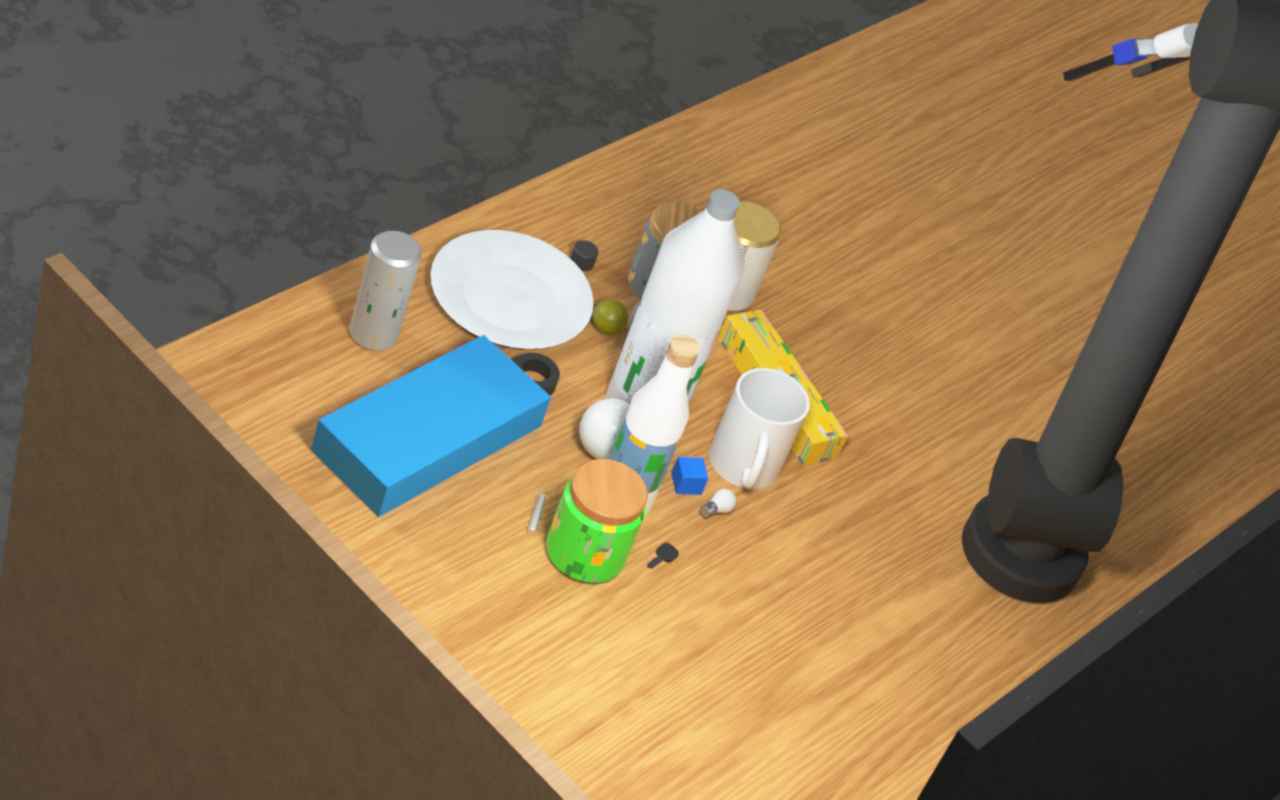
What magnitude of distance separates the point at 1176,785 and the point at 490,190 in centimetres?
171.2

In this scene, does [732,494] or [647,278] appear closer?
[732,494]

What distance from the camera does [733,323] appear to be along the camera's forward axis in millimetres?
2825

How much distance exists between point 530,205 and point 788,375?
42.0 centimetres

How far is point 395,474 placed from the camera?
99.37 inches

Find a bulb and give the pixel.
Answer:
[719,503]

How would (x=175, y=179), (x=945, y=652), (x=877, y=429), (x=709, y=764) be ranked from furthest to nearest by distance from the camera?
(x=175, y=179)
(x=877, y=429)
(x=945, y=652)
(x=709, y=764)

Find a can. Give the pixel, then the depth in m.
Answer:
(385,290), 2.633 m

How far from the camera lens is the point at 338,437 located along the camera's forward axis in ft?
8.33

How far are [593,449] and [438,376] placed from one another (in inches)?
7.04

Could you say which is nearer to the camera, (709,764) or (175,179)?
(709,764)

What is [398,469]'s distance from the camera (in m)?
2.53

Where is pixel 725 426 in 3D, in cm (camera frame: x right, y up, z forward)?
(9.1, -2.8, 268.2)

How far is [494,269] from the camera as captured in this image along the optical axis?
2.83m

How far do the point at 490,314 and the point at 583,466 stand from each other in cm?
32.5

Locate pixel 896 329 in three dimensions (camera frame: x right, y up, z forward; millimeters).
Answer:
(299, 82, 2950)

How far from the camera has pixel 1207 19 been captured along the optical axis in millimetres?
2362

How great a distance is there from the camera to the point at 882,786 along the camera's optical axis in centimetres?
247.9

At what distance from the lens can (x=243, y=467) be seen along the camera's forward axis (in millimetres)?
2285
